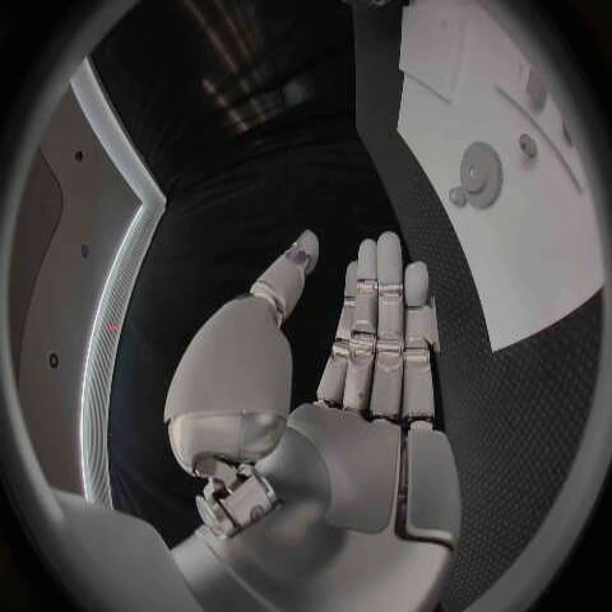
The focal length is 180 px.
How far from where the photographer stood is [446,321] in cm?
23.9

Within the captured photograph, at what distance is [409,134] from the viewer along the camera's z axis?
23.5 cm

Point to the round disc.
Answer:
[478,172]

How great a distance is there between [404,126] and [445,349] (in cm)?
35.3

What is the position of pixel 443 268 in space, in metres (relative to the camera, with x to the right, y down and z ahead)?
(0.225, -0.051, 0.237)

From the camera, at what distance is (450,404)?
224 mm

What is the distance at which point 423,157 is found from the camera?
0.703 ft

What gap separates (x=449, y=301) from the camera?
22.8 centimetres

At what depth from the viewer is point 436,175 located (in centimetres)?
19.4

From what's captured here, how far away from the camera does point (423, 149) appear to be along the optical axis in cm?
20.8

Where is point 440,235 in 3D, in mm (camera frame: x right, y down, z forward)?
(219, -95, 230)

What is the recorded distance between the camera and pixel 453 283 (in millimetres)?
212
